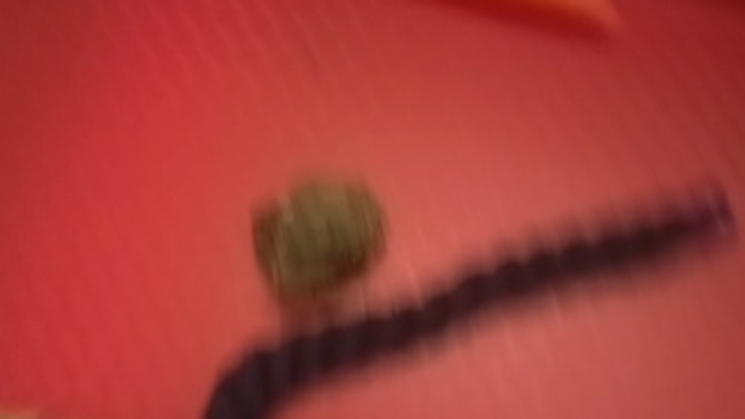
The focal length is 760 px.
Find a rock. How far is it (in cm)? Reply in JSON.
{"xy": [322, 233], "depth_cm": 20.7}
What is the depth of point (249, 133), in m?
0.242
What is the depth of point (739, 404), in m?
0.216
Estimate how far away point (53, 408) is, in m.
0.230
